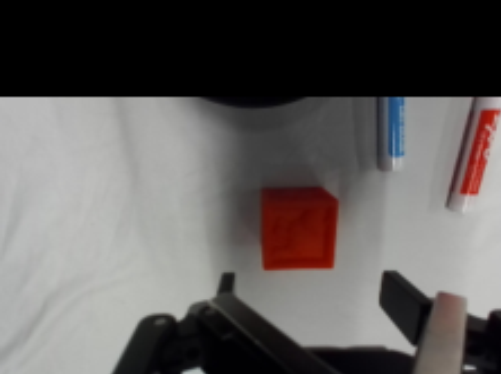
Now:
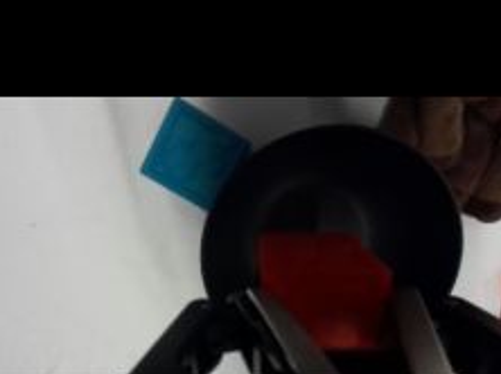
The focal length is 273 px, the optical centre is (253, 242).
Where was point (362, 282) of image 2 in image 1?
moved
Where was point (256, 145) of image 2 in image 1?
out of view
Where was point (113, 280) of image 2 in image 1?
out of view
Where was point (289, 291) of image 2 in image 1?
moved
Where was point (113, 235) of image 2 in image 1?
out of view
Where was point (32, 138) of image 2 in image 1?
out of view
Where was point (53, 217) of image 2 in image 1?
out of view
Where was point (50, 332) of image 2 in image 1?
out of view
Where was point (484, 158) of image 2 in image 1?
out of view
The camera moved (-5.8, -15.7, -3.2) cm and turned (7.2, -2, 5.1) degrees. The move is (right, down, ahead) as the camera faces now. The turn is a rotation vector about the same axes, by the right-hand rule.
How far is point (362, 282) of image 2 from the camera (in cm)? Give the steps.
Same point in image 1: it moved, so can't triangulate
Depth by eye: about 10.8 cm
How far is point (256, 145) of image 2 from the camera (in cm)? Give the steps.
Same point in image 1: out of view, so can't triangulate
Depth by eye: about 22.7 cm
